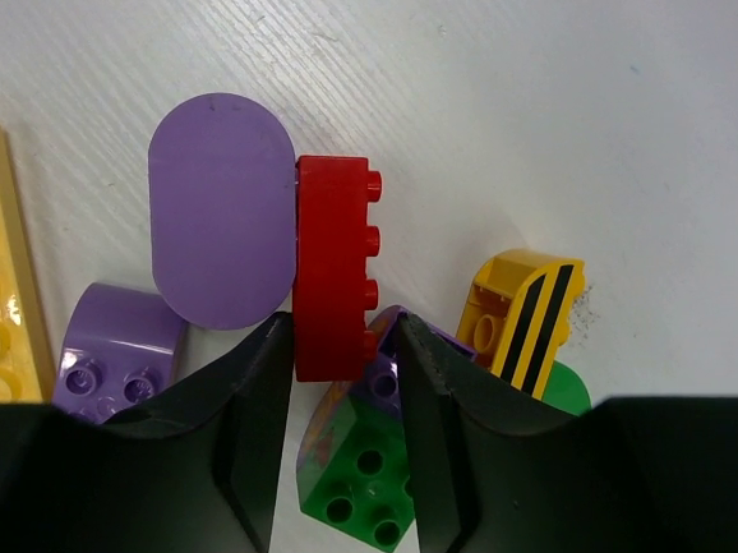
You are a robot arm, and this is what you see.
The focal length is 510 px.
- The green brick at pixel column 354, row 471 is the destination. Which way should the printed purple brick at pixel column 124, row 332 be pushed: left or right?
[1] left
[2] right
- 2
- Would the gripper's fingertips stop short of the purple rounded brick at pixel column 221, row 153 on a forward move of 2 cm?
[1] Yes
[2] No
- 2
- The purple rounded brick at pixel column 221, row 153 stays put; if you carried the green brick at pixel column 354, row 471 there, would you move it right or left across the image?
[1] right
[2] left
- 2
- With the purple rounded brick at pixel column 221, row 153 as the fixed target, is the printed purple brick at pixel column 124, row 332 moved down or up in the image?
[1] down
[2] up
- 2
